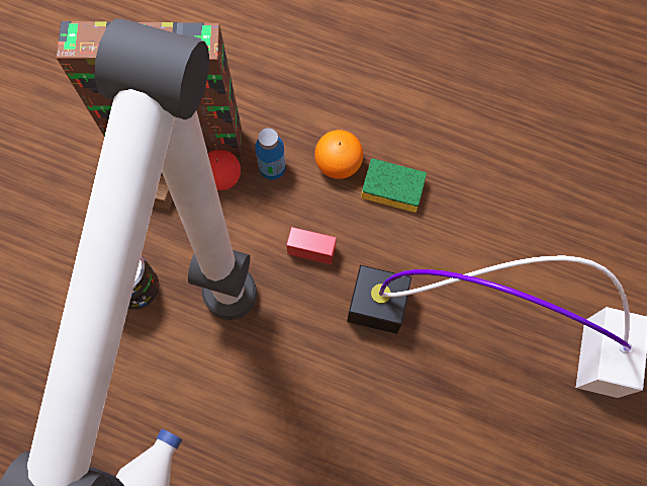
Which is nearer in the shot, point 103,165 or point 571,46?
point 103,165

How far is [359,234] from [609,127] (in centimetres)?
48.3

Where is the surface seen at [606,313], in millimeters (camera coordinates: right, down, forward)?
(414, 103, 1049)

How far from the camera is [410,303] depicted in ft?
3.771

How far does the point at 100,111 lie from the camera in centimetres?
107.4

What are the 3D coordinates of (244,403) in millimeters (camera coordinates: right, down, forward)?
(-119, 241, 1099)

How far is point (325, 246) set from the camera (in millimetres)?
1128

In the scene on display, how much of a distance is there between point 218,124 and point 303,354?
0.375 metres

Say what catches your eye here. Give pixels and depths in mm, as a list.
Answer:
- box (310, 245): 1128 mm
- bottle (270, 154): 1134 mm
- sponge (393, 185): 1178 mm

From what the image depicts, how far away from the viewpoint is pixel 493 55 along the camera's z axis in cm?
129.6

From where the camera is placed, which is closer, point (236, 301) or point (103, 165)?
point (103, 165)

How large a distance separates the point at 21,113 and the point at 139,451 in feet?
1.968

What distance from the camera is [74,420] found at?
1.927ft

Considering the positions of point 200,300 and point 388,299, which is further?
point 200,300

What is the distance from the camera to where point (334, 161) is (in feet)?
3.792

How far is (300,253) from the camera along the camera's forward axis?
115.2cm

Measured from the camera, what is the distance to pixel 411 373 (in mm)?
1114

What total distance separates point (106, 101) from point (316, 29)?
43.6 centimetres
